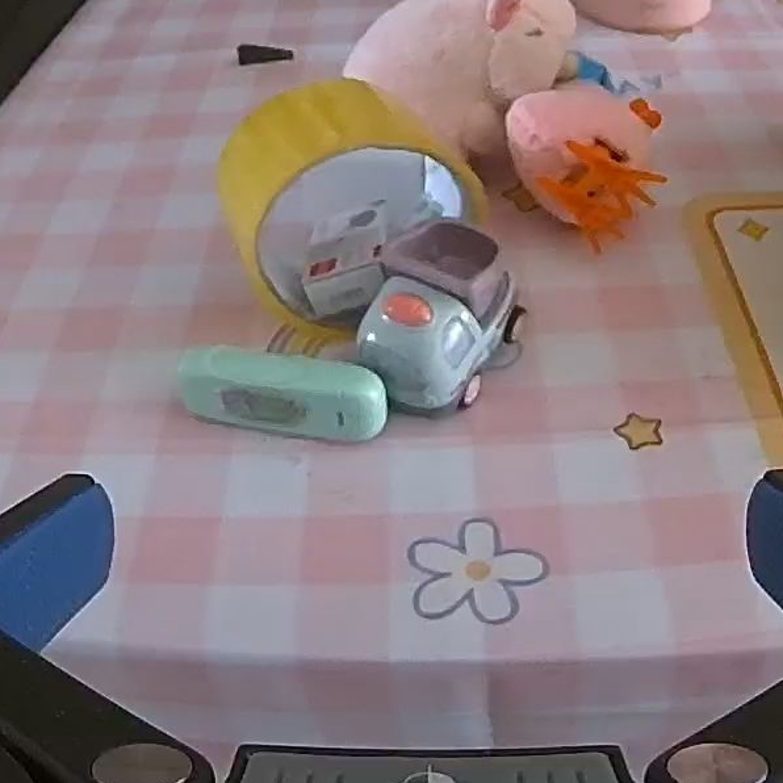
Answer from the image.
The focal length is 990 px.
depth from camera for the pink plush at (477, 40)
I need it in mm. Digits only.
392
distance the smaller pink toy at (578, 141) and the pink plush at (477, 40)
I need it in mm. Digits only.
59
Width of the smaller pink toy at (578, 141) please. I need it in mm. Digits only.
63
